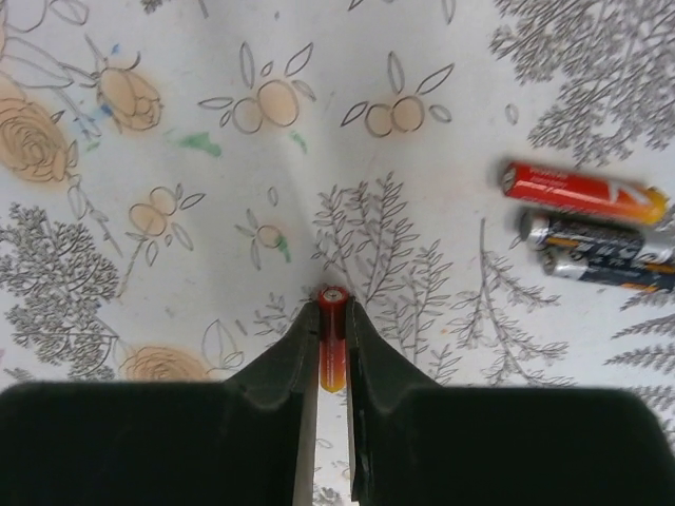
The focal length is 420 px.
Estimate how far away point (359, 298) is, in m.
0.15
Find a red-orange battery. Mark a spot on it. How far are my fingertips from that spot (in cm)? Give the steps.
Where the fingertips would meet: pixel (334, 311), depth ≈ 14.9 cm
Red-orange battery: pixel (573, 192), depth ≈ 11.3 cm
Ahead = object depth − fingertip depth = 11.3 − 14.9 = -3.6 cm
Right of the fingertips ≈ 6.6 cm
Down from the fingertips ≈ -3.7 cm
Straight-line distance = √(ahead² + right² + down²) = √((-3.6)² + 6.6² + (-3.7)²) = 8.4 cm
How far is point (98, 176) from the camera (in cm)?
13.3
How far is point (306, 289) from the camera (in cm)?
14.8
